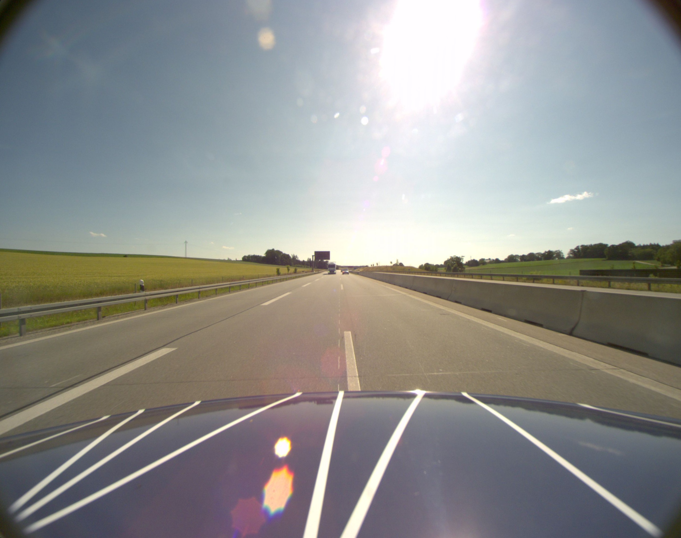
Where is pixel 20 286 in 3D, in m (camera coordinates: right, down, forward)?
(-26.14, 1.24, 19.48)

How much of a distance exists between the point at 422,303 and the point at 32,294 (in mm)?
29531

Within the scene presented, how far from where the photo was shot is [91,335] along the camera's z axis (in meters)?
6.69

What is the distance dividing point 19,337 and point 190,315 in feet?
14.1

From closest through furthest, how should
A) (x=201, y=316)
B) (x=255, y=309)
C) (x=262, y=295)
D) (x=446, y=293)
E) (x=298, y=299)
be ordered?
(x=201, y=316), (x=255, y=309), (x=446, y=293), (x=298, y=299), (x=262, y=295)

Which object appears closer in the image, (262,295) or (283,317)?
(283,317)

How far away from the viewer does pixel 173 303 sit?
45.9 feet

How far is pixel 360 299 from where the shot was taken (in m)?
12.5

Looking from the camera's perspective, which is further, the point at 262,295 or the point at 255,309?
the point at 262,295

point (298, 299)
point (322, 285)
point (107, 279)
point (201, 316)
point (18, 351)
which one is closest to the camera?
point (18, 351)

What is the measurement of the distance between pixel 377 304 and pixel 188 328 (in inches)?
284

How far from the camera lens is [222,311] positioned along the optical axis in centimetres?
1032

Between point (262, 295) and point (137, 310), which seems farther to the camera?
point (262, 295)

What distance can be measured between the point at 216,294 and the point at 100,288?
60.1 ft

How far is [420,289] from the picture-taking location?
15460mm

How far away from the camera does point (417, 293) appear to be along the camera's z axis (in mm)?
15173

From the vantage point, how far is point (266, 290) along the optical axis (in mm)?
19779

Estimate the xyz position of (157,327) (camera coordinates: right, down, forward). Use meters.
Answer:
(-5.67, 1.73, 7.36)

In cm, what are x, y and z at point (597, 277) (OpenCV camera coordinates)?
(1732, 42, 1623)

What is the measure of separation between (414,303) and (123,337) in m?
10.0

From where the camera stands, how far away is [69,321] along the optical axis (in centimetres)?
921

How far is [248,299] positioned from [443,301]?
35.0 feet

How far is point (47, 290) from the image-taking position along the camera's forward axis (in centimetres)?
1986
